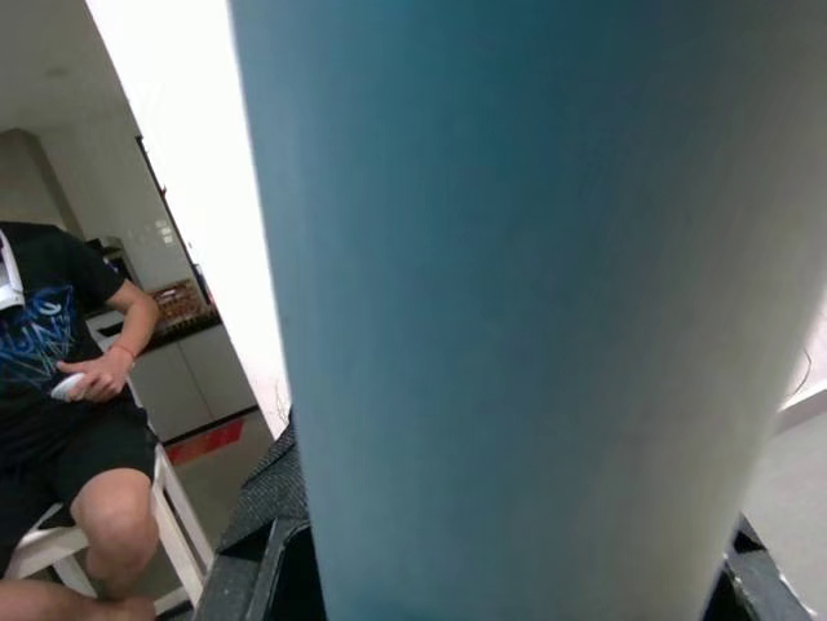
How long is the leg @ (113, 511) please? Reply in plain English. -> 19.6 cm.
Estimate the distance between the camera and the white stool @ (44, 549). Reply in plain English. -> I'd estimate 92.1 cm.
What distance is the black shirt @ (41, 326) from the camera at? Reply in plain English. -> Depth: 98.9 cm.
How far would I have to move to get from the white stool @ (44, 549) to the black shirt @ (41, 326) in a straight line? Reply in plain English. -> About 39.8 cm apart.
